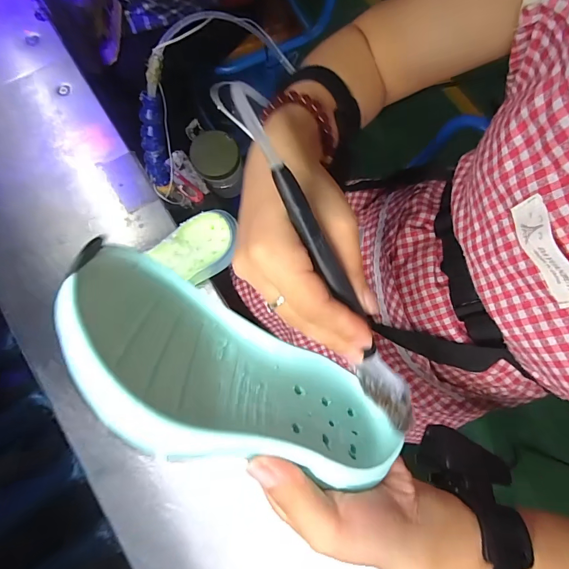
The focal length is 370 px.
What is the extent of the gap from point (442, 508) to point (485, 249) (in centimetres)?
17.3

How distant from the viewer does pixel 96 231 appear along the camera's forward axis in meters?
0.54

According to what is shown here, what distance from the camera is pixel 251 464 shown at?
0.619ft

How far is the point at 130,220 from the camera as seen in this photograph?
54.3 cm

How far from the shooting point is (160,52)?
39.1cm

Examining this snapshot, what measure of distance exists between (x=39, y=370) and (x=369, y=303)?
489 millimetres

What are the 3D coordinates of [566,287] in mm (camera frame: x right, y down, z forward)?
(161, 1, 197)

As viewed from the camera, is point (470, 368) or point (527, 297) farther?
point (470, 368)

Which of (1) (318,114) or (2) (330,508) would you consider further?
(1) (318,114)

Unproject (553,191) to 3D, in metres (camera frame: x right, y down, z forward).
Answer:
(0.150, -0.052, 0.188)

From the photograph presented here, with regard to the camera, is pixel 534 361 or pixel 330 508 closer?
pixel 330 508

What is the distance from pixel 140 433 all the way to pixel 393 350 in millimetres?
292

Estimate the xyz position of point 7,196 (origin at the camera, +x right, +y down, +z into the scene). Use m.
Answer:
(-0.379, -0.127, 0.550)

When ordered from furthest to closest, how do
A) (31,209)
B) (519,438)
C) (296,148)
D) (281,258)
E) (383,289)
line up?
(31,209) → (519,438) → (383,289) → (296,148) → (281,258)

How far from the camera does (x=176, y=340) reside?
8.17 inches

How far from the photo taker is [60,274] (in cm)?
52.5

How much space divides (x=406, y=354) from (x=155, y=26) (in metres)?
0.76

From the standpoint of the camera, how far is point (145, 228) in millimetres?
540

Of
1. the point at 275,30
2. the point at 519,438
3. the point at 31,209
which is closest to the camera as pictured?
the point at 519,438

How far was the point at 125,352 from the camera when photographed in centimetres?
18.1

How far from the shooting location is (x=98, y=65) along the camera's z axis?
0.77m

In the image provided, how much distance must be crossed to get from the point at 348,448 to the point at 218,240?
34.9 cm

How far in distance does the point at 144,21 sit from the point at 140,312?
757 mm
